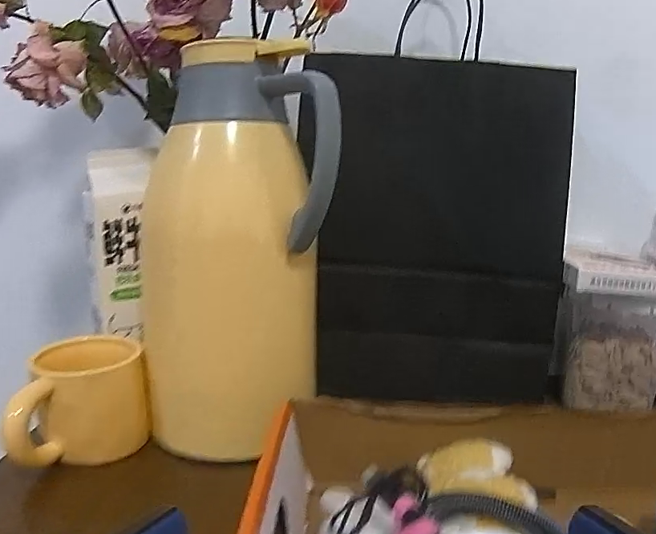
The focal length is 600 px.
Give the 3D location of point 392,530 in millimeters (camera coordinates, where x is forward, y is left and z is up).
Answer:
(243, -27, -114)

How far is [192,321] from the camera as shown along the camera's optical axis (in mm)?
419

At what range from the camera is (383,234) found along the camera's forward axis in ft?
1.808

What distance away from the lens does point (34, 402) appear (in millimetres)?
384

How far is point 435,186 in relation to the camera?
1.765 ft

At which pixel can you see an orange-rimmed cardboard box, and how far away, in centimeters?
(507, 434), 37.3 centimeters

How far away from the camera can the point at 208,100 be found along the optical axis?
0.417 meters

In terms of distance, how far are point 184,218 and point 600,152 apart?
45.8cm

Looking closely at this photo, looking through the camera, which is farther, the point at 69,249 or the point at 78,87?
the point at 69,249

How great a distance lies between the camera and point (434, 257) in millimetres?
546

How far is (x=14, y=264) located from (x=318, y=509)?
55.9cm

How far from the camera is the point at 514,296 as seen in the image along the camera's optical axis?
0.535 meters

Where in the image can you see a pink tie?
(419,529)

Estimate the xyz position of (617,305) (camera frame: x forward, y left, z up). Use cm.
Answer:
(49.9, -26.1, -2.9)

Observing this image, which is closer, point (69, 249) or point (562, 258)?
point (562, 258)

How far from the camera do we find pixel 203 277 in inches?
16.26

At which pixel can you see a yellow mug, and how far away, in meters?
(87, 401), 0.411 meters

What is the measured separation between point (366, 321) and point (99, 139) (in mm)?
389

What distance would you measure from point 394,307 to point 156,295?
227 mm

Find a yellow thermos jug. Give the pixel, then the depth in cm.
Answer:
(231,277), 41.3 cm
